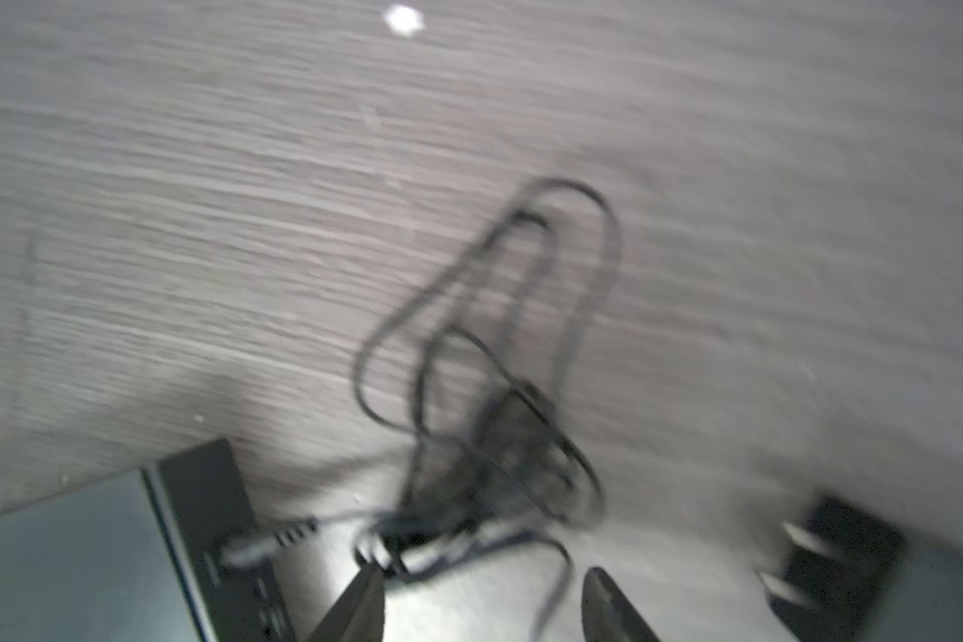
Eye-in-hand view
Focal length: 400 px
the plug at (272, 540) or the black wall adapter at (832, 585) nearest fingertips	The plug
